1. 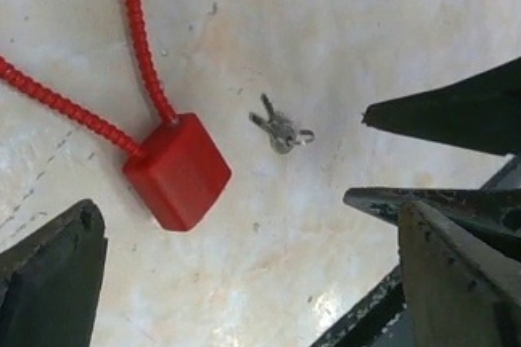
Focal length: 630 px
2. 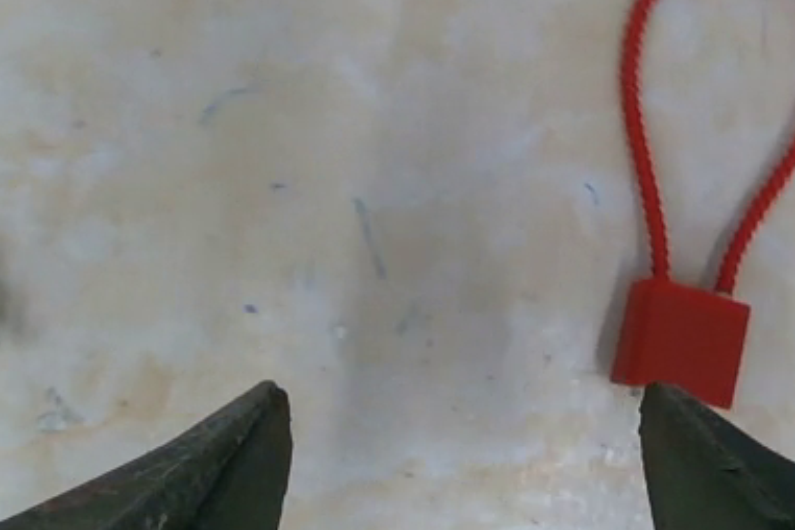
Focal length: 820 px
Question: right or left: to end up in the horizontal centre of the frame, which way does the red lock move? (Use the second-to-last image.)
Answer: right

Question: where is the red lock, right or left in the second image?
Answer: right

